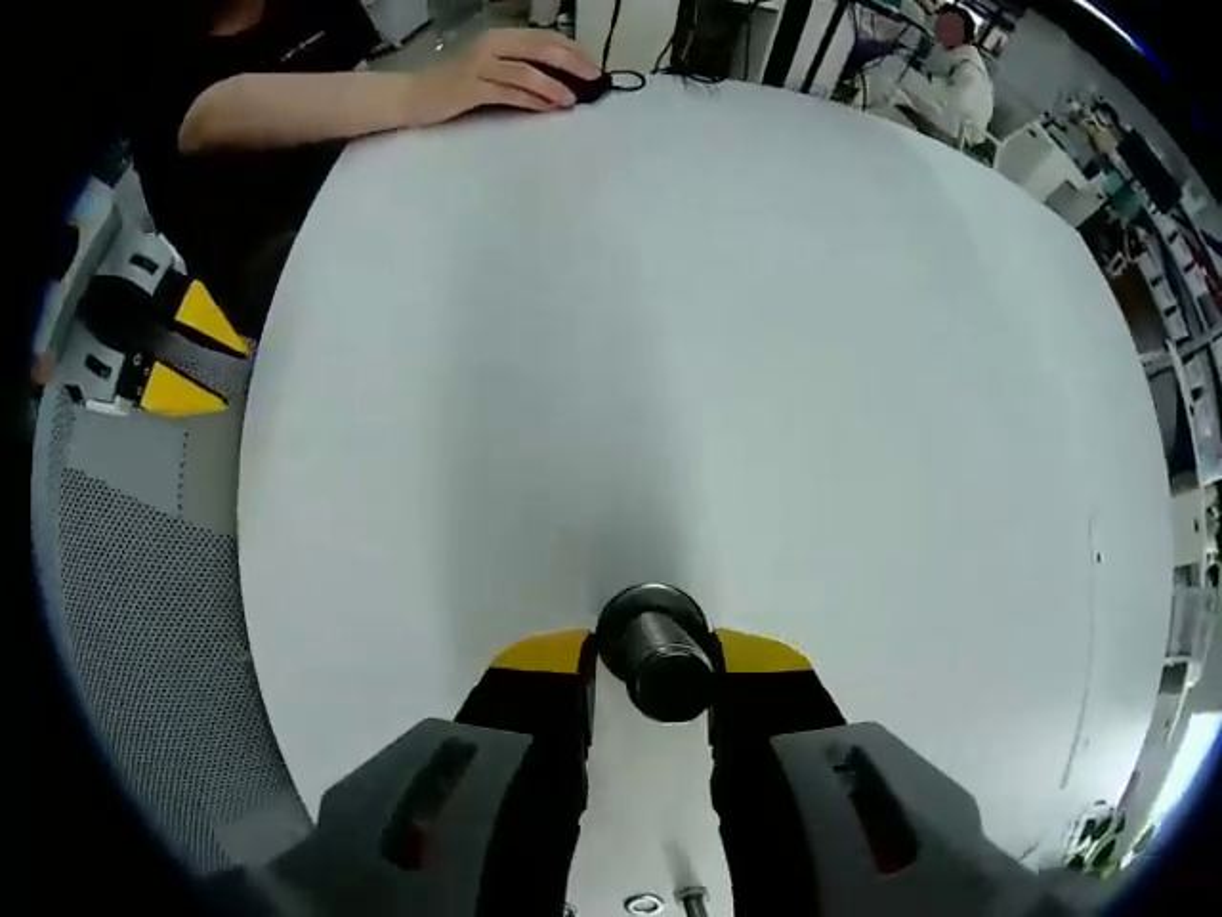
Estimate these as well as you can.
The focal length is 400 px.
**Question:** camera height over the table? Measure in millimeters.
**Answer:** 148

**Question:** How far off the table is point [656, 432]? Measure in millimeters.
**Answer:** 0

